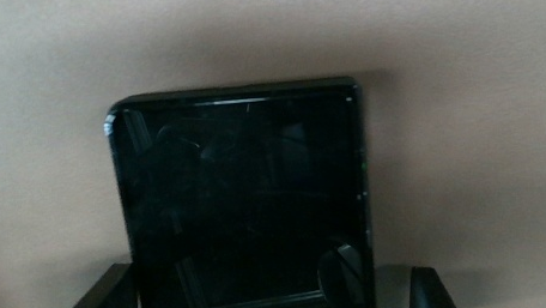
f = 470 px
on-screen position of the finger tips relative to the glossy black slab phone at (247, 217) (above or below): below
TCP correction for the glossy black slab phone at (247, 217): left by 0.5cm / up by 3.3cm
